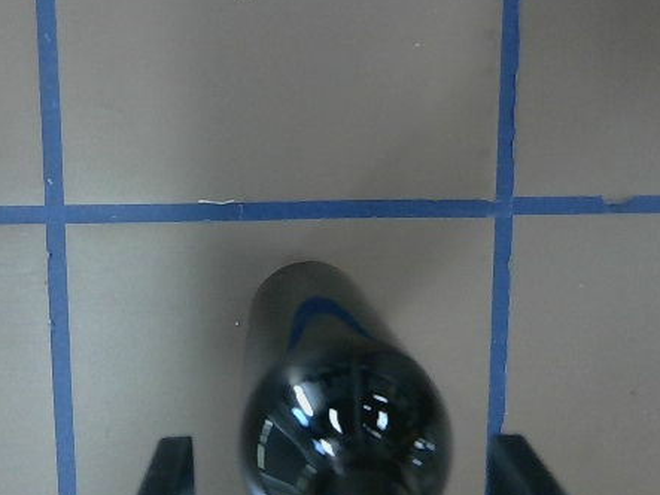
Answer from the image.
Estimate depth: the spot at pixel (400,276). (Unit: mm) about 384 mm
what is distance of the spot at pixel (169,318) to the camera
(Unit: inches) about 14.8 in
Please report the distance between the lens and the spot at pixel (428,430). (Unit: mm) about 219 mm
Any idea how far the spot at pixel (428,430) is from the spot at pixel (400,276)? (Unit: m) about 0.170 m
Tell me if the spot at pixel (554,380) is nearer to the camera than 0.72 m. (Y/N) Y
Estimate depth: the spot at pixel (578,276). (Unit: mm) about 394 mm
